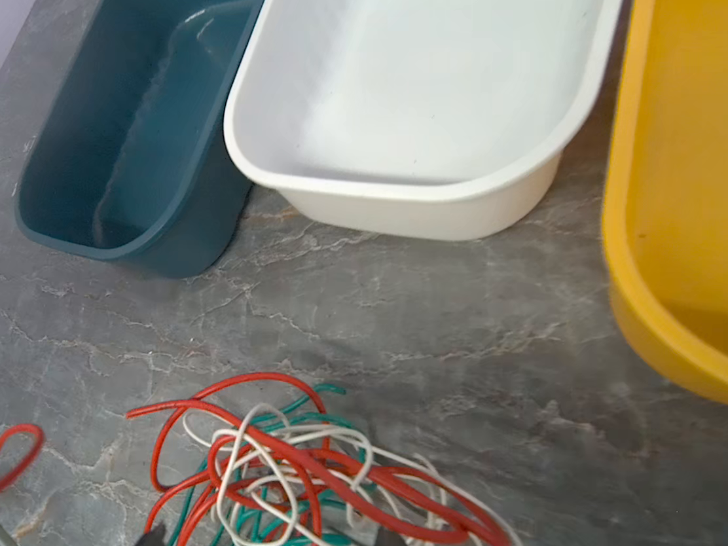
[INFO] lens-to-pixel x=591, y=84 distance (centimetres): 17.4
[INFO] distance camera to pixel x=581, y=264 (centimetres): 22.0
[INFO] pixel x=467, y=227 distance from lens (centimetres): 21.4
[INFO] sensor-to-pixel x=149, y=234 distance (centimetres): 21.4
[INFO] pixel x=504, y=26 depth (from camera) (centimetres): 27.4
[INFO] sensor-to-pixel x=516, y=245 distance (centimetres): 23.2
